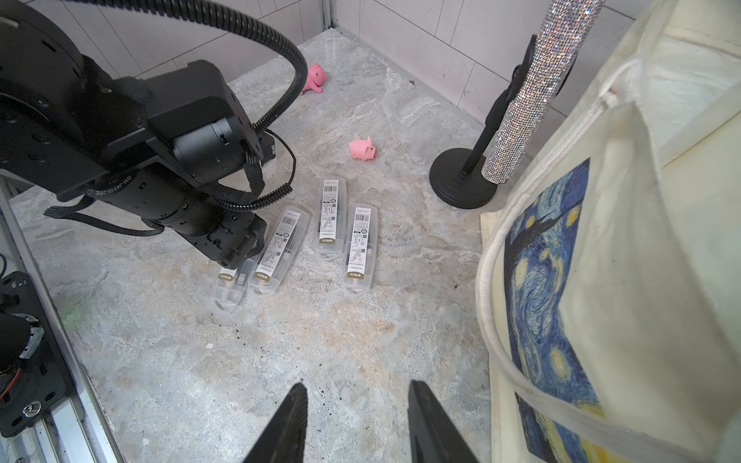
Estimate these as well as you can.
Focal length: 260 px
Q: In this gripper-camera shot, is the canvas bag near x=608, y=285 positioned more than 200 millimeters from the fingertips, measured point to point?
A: Nope
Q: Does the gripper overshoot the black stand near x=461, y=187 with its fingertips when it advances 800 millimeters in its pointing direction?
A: Yep
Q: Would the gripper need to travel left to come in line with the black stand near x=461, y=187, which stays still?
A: Nope
